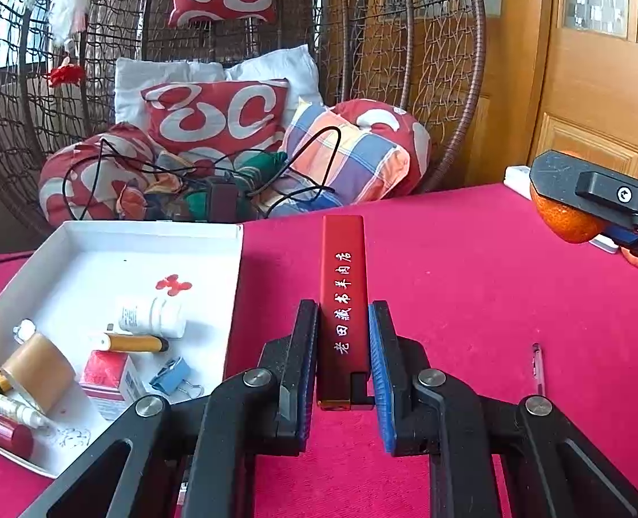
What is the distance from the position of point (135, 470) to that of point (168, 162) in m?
0.729

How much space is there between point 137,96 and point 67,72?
0.885ft

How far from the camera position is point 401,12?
70.0cm

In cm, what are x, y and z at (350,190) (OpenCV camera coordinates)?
(5.1, -11.3, 57.1)

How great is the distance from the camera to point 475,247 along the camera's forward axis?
1.455ft

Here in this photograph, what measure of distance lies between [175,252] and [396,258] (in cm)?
26.8

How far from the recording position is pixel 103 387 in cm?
18.9

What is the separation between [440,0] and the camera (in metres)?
0.589

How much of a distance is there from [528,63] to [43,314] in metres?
0.885

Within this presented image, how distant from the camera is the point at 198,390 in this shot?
0.828 feet

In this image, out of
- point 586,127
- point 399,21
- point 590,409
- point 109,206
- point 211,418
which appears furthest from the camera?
point 399,21

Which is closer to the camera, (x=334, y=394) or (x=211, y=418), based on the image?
(x=211, y=418)

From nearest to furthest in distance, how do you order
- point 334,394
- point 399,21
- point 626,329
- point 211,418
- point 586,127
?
point 211,418 < point 334,394 < point 626,329 < point 586,127 < point 399,21

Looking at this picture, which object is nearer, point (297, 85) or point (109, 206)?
point (109, 206)

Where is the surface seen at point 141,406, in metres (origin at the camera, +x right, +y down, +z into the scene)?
(-0.042, 0.036, 0.071)

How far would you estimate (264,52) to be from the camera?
0.920m

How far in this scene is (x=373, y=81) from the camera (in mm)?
820

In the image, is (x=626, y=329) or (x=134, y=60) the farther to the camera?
(x=134, y=60)

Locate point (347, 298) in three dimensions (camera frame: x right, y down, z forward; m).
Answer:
(0.010, 0.013, 0.120)

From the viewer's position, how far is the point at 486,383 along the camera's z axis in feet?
0.864

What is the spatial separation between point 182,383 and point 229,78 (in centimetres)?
87.7

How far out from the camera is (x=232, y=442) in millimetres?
62

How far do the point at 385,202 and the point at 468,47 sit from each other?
15.29 inches
